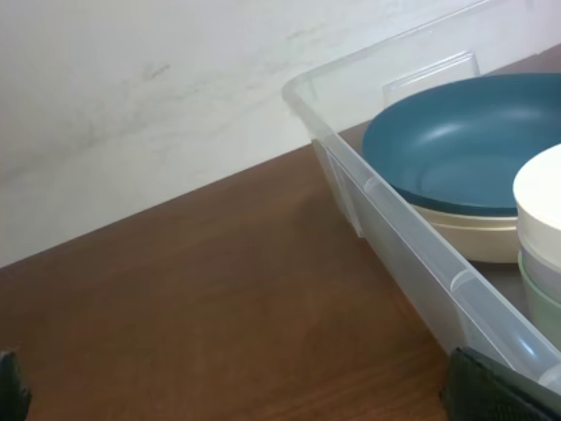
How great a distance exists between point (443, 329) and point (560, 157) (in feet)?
0.435

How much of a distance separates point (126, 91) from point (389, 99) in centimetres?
32.9

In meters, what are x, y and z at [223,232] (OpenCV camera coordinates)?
(-0.067, 0.026, 0.500)

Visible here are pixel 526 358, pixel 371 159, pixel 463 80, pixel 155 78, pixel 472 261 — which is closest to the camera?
pixel 526 358

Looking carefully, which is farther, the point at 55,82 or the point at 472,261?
the point at 55,82

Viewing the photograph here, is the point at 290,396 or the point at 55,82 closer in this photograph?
the point at 290,396

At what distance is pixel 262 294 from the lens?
1.275ft

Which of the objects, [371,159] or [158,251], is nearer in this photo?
[371,159]

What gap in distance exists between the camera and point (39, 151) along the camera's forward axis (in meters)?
0.564

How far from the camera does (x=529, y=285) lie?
197 mm

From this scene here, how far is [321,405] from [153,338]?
0.174 meters

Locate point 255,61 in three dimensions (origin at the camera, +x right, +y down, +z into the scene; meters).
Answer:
(-0.033, -0.192, 0.568)

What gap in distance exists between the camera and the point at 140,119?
571 millimetres

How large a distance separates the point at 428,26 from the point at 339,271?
23.6 cm

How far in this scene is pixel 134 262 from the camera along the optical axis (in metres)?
0.507

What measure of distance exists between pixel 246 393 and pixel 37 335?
0.897 feet

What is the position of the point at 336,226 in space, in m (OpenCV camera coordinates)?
(0.054, 0.016, 0.443)

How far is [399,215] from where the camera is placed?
196 mm

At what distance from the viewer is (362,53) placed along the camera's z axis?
414 millimetres

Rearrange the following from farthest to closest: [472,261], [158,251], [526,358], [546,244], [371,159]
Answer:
[158,251] > [371,159] > [472,261] > [546,244] > [526,358]

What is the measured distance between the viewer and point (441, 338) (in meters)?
0.286

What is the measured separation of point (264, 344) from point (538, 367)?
0.240 meters

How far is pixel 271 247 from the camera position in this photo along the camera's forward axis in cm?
44.6
